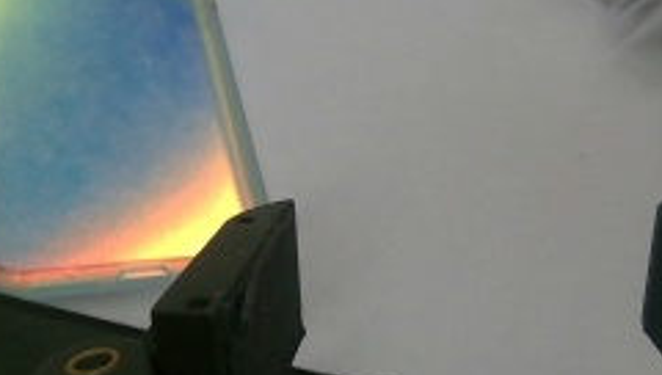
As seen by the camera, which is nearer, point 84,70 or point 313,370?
point 313,370

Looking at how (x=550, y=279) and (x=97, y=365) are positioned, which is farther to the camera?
(x=550, y=279)

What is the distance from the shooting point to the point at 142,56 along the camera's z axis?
0.674 ft

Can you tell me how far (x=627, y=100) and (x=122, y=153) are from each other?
24.3 centimetres

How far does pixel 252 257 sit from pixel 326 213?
0.11 meters

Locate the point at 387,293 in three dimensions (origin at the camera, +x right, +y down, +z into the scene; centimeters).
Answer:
(1.8, 3.3, 18.6)

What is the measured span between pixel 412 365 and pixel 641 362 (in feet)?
0.31

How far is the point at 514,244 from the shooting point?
0.21m

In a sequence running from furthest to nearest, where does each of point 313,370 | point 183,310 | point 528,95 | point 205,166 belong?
point 528,95 > point 205,166 > point 313,370 > point 183,310

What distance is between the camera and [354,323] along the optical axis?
176mm

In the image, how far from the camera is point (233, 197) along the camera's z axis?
18.7 cm

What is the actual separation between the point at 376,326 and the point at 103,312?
0.243 ft

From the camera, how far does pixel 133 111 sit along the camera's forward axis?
0.633 feet

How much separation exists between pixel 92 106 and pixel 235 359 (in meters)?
0.14

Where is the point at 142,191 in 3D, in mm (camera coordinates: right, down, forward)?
(-52, 2, 178)

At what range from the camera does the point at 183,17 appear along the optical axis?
0.22 m

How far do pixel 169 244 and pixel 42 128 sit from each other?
0.157 feet

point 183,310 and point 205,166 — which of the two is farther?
point 205,166

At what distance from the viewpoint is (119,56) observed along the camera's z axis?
0.20 meters

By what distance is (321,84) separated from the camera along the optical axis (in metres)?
0.23

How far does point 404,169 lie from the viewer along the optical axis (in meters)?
0.22

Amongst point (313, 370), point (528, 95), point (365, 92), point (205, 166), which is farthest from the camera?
point (528, 95)

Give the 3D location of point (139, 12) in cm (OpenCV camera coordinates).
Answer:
(-6.3, -5.8, 21.6)
